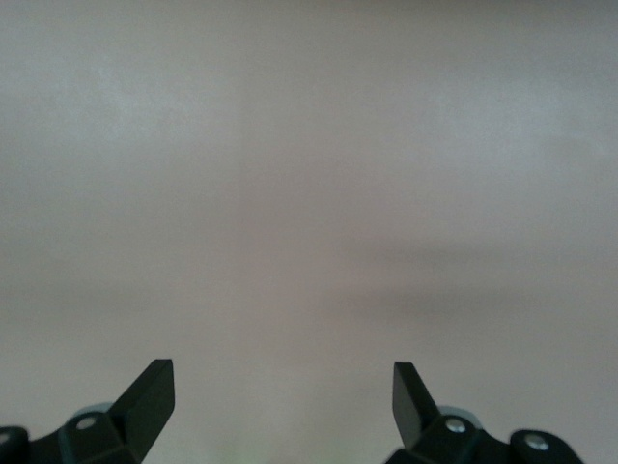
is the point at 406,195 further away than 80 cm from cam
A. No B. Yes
A

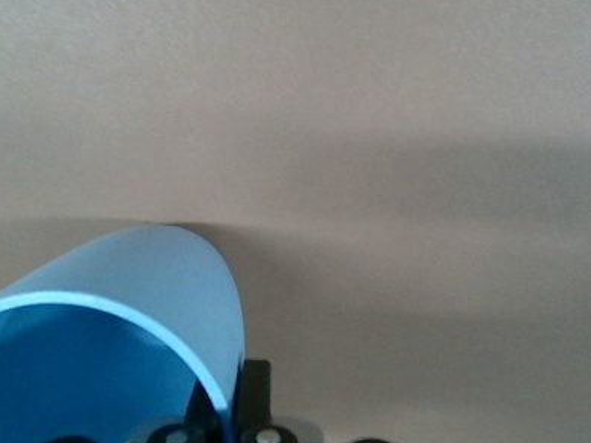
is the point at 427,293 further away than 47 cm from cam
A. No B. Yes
A

